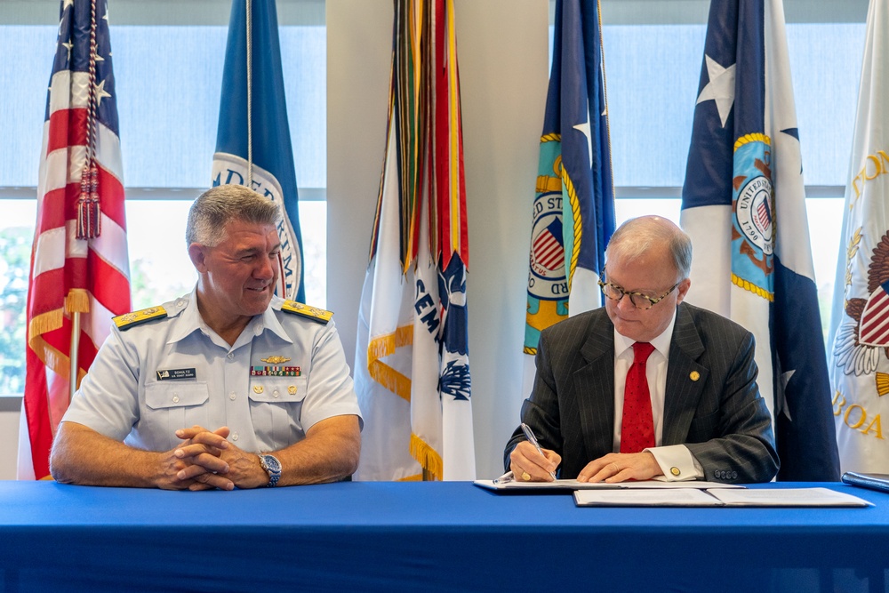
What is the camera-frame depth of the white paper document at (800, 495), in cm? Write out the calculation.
Edges: (713, 496), (860, 497)
Real size across the view ≈ 27.4 cm
Size in the image = √((860 - 713)² + (497 - 496)²) = 147 px
Focal length ≈ 820 px
Distance from the camera = focal length · real size / size in the image = 820 · 27.4 / 147 = 152.8 cm
